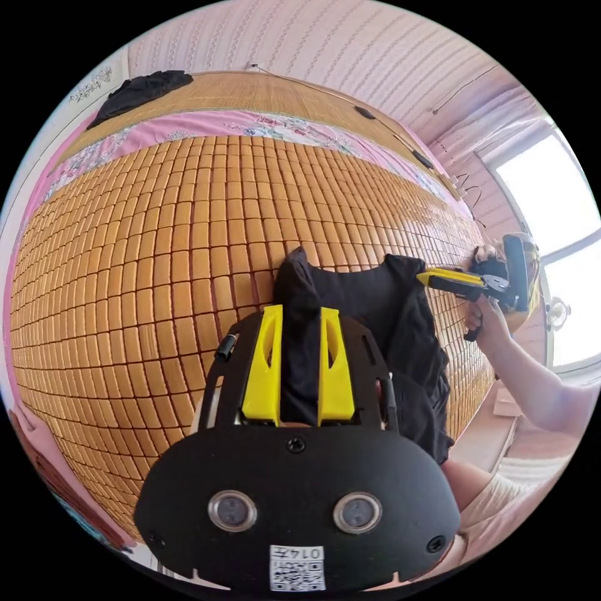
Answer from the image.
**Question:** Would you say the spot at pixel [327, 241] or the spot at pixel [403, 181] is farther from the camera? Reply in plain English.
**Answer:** Probably the spot at pixel [403, 181].

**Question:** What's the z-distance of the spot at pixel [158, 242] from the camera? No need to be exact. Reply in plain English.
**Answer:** 17 cm or so.

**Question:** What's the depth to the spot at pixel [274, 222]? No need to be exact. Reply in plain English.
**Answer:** Roughly 24 cm from the viewpoint.

